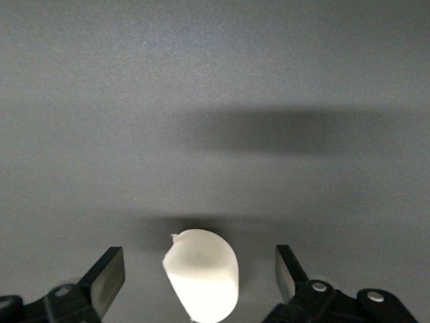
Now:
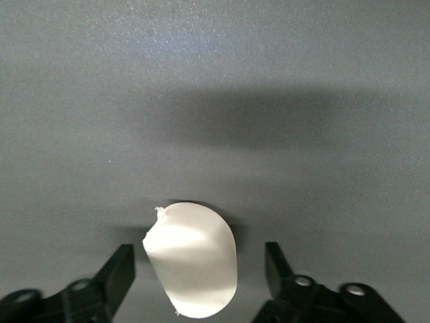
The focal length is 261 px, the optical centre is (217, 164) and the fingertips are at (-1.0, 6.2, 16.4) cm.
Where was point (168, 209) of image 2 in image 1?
[182, 235]
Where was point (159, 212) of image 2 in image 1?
[174, 238]
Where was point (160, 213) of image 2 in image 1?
[175, 239]
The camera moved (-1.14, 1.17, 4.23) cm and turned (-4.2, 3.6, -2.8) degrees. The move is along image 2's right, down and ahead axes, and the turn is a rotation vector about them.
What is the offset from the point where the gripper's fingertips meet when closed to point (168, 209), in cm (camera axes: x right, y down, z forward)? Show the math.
In image 1: (182, 235)
Lens distortion: small
Without the rotation = (182, 235) rotated by (4.2, -3.6, 2.8) degrees = (163, 213)
Disparity in x = 163 - 168 = -5 px, too small to triangulate
Estimated depth: about 15.3 cm
Right of the camera = (x - centre x) * depth / focal length = (168 - 217) * 15.3 / 261 = -2.9 cm
Down from the camera = (y - centre y) * depth / focal length = (209 - 164) * 15.3 / 261 = 2.6 cm
From the fingertips = (right, down, depth) - fingertips = (-2.9, 2.6, 15.3) - (-1.0, 6.2, 16.4) = (-1.9, -3.6, -1.1) cm
Between the fingers? no
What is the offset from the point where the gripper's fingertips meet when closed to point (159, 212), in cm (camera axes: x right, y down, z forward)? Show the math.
In image 1: (174, 238)
Lens distortion: small
Without the rotation = (174, 238) rotated by (4.2, -3.6, 2.8) degrees = (155, 216)
Disparity in x = 155 - 159 = -4 px, too small to triangulate
Estimated depth: about 14.9 cm
Right of the camera = (x - centre x) * depth / focal length = (159 - 217) * 14.9 / 261 = -3.3 cm
Down from the camera = (y - centre y) * depth / focal length = (212 - 164) * 14.9 / 261 = 2.7 cm
From the fingertips = (right, down, depth) - fingertips = (-3.3, 2.7, 14.9) - (-1.0, 6.2, 16.4) = (-2.3, -3.5, -1.5) cm
Between the fingers? no
